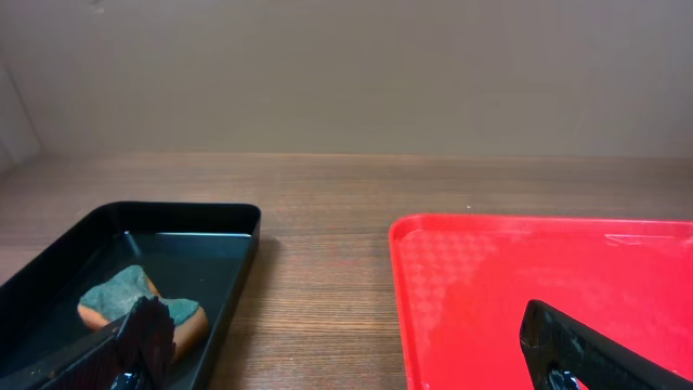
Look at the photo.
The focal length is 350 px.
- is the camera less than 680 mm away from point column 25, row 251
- yes
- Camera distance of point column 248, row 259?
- 338 mm
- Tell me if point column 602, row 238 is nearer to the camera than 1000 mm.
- yes
